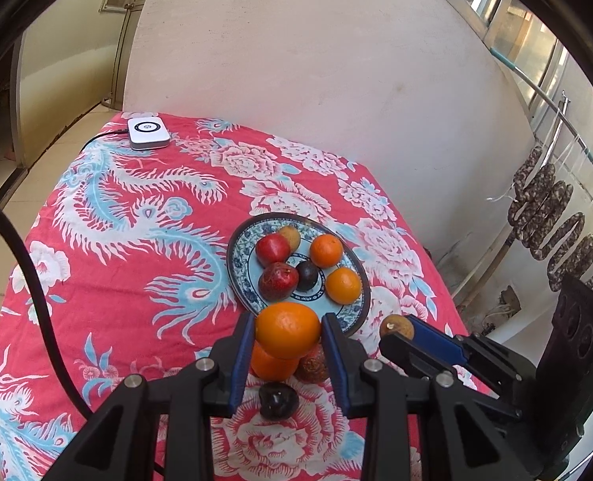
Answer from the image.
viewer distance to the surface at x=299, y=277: 21.2cm
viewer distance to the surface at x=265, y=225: 25.2cm
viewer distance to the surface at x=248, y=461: 10.5cm
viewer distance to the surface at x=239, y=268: 20.4cm
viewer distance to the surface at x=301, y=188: 35.8cm
